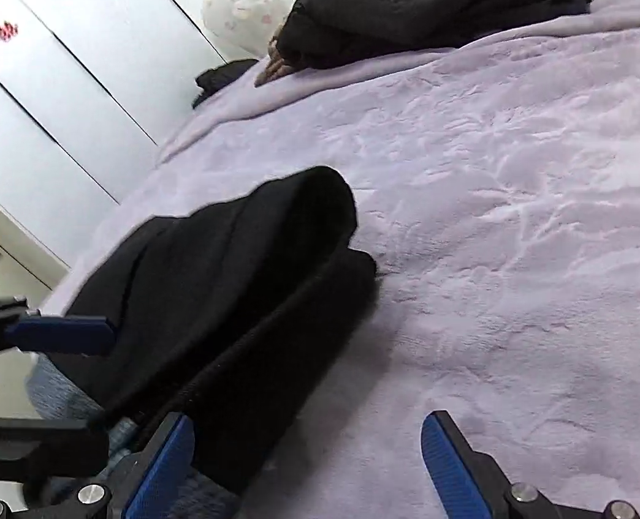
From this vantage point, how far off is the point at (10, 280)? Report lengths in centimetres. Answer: 157.6 centimetres from the camera.
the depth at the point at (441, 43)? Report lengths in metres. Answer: Roughly 0.437 metres from the viewpoint.
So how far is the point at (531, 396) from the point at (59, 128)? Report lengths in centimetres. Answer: About 190.2 centimetres, straight-line.
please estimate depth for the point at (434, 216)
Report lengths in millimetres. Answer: I'd say 219 millimetres.
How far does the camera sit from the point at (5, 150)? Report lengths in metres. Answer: 1.154 metres or so.
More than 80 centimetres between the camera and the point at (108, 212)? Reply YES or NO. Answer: YES
